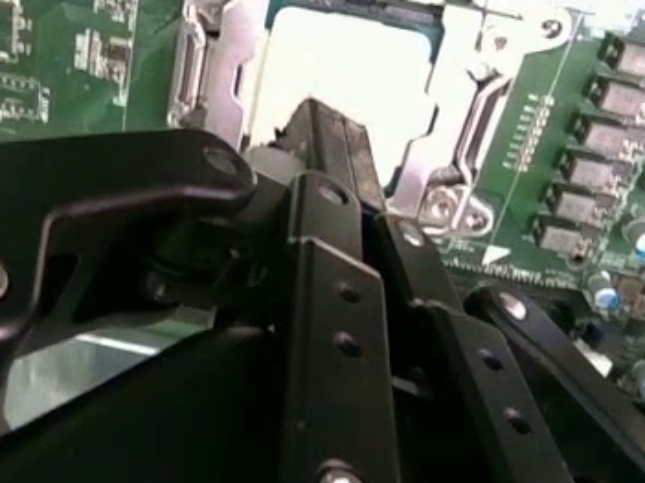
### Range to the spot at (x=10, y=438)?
around 6.6 centimetres

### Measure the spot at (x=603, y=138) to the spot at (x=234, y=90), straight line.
around 9.5 centimetres

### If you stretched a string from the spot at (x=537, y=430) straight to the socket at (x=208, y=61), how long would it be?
around 12.5 centimetres

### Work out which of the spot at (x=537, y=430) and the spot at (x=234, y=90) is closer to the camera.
the spot at (x=537, y=430)

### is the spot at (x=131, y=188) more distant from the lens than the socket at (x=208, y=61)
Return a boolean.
false

